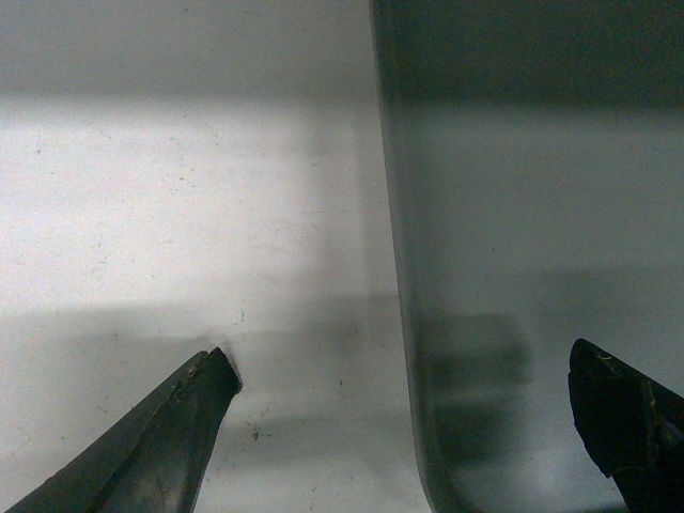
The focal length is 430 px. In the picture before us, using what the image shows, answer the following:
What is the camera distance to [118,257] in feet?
0.373

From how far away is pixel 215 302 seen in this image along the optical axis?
0.369 ft

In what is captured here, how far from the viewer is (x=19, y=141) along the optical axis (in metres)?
0.115

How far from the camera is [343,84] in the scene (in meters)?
0.133

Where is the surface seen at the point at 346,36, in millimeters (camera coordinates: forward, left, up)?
(134, 1, 71)

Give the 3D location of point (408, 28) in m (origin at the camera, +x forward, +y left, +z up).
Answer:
(0.138, -0.019, 0.076)

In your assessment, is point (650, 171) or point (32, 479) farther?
point (650, 171)

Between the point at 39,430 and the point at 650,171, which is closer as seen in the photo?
the point at 39,430

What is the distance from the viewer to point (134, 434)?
2.79 inches

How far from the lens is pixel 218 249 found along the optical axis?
115 millimetres

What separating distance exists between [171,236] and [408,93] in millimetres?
81

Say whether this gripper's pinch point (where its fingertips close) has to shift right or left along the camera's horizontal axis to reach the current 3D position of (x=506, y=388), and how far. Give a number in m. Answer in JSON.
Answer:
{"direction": "right", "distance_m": 0.032}

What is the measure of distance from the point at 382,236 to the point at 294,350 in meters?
0.039

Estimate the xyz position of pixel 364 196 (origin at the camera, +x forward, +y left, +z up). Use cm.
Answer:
(12.5, -0.4, 2.0)

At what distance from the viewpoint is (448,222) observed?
122mm

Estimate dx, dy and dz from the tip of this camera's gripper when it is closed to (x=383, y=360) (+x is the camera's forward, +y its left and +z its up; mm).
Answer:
(13, 0, -3)

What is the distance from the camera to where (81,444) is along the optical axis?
94 mm

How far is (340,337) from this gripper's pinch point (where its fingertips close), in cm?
1.9

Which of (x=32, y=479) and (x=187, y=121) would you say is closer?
(x=32, y=479)

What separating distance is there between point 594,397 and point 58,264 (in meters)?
0.133

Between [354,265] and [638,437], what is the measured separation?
2.91 inches

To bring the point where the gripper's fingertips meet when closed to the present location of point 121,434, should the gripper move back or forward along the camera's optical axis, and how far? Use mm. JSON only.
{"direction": "back", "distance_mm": 29}

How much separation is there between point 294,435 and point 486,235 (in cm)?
7.6

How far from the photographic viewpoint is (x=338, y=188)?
0.126 m

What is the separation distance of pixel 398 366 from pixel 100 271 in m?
0.082
